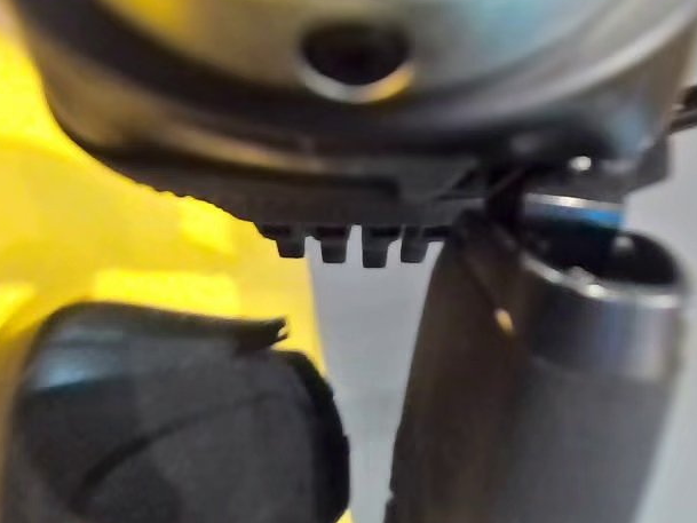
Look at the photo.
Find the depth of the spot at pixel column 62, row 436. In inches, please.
About 3.2 in.
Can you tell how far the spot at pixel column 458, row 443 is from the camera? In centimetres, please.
About 6.2 cm.
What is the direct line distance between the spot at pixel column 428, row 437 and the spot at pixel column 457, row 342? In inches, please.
About 0.9 in.
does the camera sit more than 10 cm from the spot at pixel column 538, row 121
No.
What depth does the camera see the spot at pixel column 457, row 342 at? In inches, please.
About 2.4 in.
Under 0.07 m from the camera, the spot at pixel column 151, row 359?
No.
